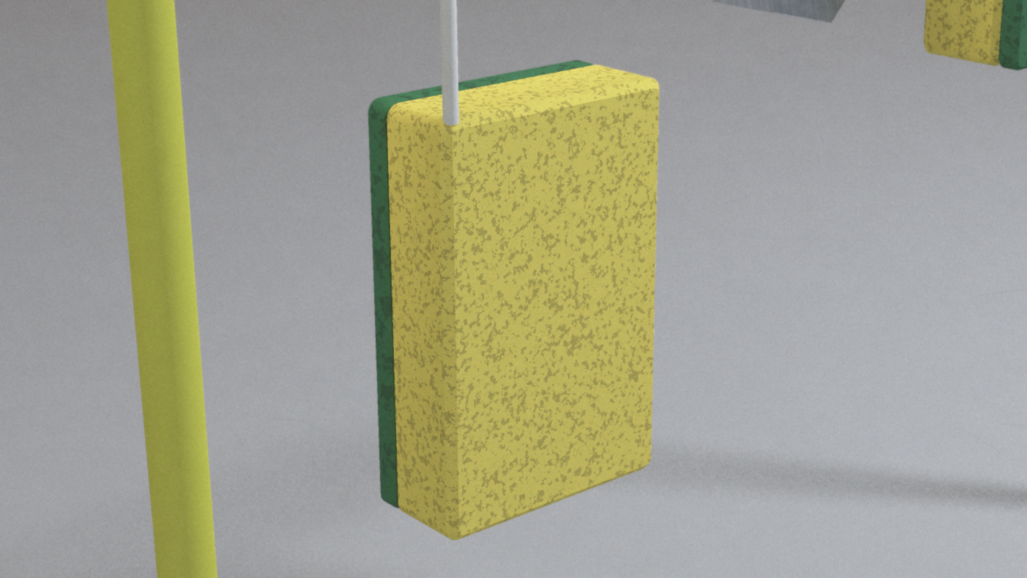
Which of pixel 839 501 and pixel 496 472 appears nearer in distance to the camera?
pixel 496 472

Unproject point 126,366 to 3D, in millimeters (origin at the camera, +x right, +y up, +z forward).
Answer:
(-196, -39, 916)

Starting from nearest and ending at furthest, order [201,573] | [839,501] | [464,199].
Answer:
[201,573] → [464,199] → [839,501]

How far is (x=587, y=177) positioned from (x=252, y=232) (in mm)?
743

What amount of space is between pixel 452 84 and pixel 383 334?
66mm

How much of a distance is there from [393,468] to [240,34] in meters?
1.326

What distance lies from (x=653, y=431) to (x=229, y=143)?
58.6 cm

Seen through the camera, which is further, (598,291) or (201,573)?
(598,291)

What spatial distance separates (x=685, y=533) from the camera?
73.8 centimetres

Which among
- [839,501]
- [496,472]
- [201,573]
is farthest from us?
[839,501]

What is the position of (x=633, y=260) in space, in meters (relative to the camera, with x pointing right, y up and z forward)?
(0.028, 0.007, 0.418)

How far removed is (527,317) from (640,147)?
4.7 centimetres

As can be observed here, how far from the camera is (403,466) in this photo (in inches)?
16.22

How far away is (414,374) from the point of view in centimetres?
40.0

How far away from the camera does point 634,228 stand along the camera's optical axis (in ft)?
1.362

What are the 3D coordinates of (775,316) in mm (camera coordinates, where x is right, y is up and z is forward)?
(141, -15, 973)

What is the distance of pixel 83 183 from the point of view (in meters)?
1.228

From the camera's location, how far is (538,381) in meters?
0.408

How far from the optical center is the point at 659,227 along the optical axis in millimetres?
1123

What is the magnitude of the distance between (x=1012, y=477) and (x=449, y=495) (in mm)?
450

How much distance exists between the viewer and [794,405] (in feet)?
2.821

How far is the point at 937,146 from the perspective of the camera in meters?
1.294

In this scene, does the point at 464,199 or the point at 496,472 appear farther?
the point at 496,472
